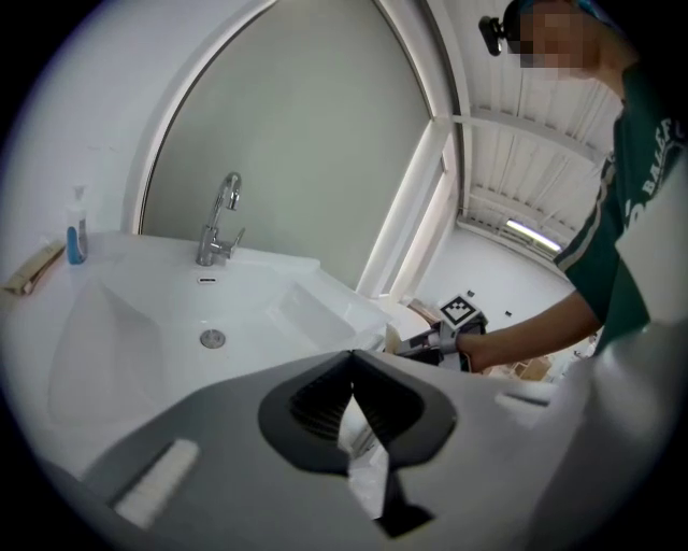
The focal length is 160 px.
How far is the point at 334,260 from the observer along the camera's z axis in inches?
44.99

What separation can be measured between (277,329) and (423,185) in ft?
5.289

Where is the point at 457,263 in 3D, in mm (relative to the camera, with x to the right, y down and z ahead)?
(2806, -295, 3624)

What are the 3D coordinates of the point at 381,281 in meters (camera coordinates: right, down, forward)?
(0.339, 0.065, 1.557)

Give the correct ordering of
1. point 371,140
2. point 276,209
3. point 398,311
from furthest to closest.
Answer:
point 398,311
point 371,140
point 276,209

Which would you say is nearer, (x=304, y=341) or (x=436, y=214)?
(x=304, y=341)

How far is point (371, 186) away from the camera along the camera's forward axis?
3.497ft

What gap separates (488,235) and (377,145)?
3.967m

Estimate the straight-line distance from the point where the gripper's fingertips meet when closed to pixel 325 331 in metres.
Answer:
0.402

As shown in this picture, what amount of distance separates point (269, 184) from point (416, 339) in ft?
2.431

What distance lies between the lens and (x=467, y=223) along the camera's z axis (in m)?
3.414

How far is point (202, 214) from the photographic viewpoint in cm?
44.7

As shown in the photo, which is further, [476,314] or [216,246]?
[216,246]

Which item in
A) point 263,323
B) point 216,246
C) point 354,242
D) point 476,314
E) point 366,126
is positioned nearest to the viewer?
point 476,314

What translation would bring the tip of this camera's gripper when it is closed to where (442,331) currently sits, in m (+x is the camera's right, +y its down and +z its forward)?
(0.166, 0.051, 0.150)

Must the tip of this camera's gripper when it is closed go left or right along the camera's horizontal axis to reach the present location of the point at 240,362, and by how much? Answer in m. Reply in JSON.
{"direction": "left", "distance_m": 0.268}

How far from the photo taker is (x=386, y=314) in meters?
0.590

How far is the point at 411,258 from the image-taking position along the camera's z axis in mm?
2315

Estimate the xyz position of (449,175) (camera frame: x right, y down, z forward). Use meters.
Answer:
(1.556, -1.489, 1.969)

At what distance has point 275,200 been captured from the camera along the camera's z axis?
2.096ft

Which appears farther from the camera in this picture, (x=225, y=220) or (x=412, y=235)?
(x=412, y=235)

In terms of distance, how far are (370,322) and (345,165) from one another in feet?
2.740

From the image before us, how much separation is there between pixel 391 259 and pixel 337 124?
45.90 inches

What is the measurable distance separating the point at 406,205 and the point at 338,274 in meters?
0.900

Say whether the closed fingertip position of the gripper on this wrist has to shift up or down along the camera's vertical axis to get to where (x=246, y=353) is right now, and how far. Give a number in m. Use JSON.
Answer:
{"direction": "down", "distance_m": 0.151}

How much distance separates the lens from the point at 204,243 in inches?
13.71

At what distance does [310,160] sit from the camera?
2.160 ft
